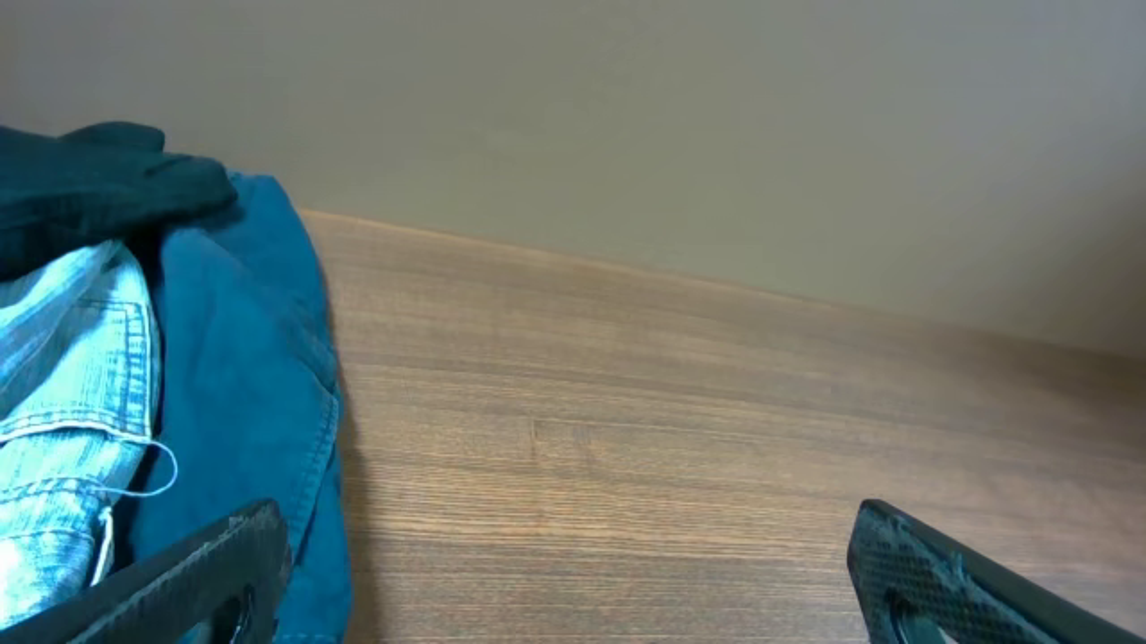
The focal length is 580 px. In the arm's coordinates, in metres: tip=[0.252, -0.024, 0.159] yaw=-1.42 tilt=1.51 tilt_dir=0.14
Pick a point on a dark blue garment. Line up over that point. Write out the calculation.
Dark blue garment: pixel (251, 358)
Where the gripper would land: below the picture
Error right in the picture ≈ -0.133 m
Error up in the picture ≈ 0.171 m
Picture right, in the arm's axes = (cos(yaw), sin(yaw)) = (cos(-1.42), sin(-1.42)) = (0.150, -0.989)
Picture up, in the arm's axes = (-sin(yaw), cos(yaw)) = (0.989, 0.150)
Move = error right · picture right + error up · picture up = -0.133 · (0.150, -0.989) + 0.171 · (0.989, 0.150) = (0.149, 0.157) m
New position = tip + move = (0.252, -0.024) + (0.149, 0.157) = (0.401, 0.133) m
Length of the move = √(0.149² + 0.157²) = 0.216 m
Lined up before the move (within 0.02 m)? 0.216 ≥ 0.02, so no
